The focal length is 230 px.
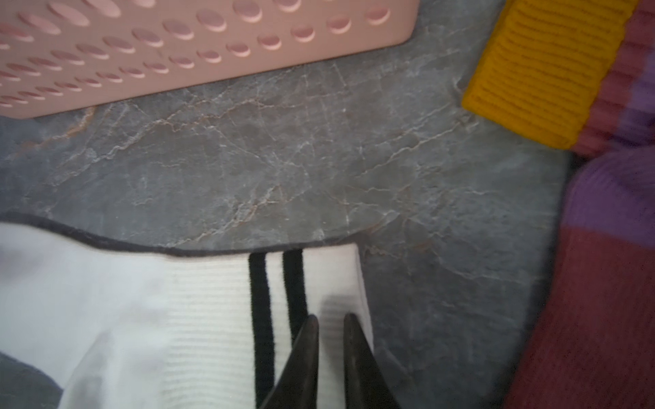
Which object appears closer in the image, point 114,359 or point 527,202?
point 527,202

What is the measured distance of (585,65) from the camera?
8.4 centimetres

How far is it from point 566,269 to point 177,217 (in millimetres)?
175

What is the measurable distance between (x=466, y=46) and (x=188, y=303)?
0.17 metres

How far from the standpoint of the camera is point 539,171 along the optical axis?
0.09 metres

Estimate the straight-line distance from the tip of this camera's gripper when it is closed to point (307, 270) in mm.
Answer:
25

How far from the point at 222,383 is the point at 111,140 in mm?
150

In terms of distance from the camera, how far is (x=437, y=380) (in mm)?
91

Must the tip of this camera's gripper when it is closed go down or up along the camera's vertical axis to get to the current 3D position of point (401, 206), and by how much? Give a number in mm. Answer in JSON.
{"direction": "up", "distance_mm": 48}

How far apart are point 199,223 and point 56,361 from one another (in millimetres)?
117

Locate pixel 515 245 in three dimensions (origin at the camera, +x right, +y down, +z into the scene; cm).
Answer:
(7.2, 1.7, 8.9)

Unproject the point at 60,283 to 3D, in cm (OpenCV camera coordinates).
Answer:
(-16.4, 4.8, 14.0)

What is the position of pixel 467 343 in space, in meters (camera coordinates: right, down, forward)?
(0.054, 0.053, 0.089)

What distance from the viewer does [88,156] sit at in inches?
5.87

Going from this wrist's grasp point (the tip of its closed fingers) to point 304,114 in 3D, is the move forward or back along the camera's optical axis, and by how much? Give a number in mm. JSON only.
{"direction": "forward", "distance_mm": 20}

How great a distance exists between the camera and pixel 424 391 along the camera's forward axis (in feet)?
0.30

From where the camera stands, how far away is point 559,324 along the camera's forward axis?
8.0 cm

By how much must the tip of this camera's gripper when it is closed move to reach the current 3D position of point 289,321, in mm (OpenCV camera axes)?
(-19, 2, 10)

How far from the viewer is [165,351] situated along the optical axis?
0.12 m

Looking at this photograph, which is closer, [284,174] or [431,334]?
[431,334]

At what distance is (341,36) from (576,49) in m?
0.09

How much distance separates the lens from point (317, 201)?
4.30 inches

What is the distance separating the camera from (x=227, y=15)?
84mm
